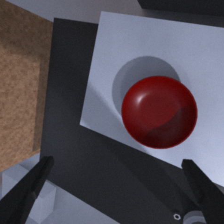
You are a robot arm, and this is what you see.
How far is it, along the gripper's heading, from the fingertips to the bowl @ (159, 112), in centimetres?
25.8 cm from the fingertips.
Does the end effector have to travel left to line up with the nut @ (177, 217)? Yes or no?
No.
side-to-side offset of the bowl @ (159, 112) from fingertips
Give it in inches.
Close to 4.1 in right.
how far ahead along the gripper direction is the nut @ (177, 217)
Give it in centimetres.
Close to 15.0 cm.
